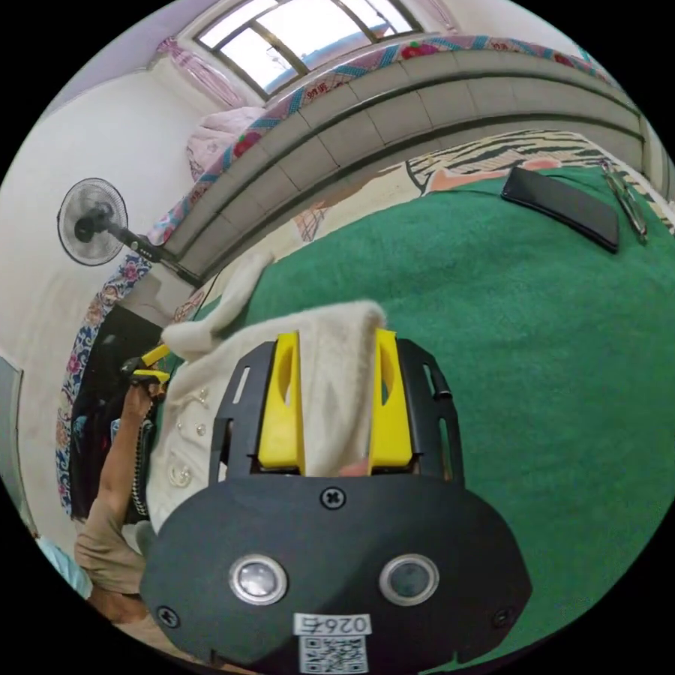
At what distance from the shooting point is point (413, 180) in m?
0.369

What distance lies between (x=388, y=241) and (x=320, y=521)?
0.335 meters

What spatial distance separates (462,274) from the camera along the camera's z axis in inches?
8.71

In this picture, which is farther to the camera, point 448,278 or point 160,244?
point 160,244

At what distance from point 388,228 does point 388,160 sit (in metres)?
0.798

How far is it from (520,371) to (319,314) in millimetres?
237

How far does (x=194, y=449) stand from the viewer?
1.146ft

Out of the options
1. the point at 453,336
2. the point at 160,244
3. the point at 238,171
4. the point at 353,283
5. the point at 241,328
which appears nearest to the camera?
the point at 453,336

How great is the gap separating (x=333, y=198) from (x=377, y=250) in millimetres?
348

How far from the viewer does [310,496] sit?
45mm

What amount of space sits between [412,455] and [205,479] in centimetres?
43.4

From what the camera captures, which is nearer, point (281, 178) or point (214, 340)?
point (214, 340)

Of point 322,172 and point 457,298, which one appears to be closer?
point 457,298

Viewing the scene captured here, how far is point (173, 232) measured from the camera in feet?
3.576

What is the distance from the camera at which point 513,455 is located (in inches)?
4.88

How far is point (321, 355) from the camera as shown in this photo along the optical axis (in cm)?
24.7

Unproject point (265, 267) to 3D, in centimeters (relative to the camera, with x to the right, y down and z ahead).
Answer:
(-18.5, -18.1, 50.8)

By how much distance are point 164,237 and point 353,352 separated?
171.0 centimetres

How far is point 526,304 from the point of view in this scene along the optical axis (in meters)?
0.166

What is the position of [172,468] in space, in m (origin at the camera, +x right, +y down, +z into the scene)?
(-0.417, 0.328, 0.370)

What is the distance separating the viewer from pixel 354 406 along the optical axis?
19.9cm

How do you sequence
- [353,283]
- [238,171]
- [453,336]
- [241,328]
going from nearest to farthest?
1. [453,336]
2. [353,283]
3. [241,328]
4. [238,171]

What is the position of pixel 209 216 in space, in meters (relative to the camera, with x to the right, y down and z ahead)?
(-0.786, -0.740, 1.028)
